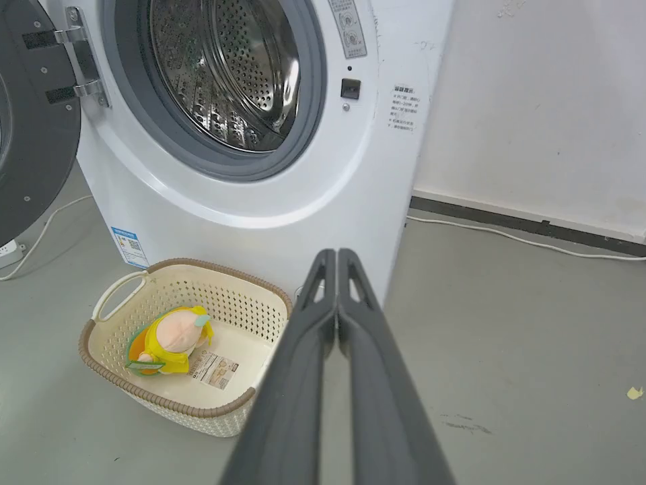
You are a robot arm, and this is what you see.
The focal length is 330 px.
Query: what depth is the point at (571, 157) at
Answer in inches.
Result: About 31.9 inches.
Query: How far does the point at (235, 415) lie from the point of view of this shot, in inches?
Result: Close to 17.8 inches.
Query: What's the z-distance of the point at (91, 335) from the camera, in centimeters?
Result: Maybe 50.8 centimeters.
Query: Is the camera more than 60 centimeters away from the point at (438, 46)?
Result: nope
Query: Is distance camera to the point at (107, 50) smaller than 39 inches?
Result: yep
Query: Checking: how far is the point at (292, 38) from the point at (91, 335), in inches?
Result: roughly 20.6 inches
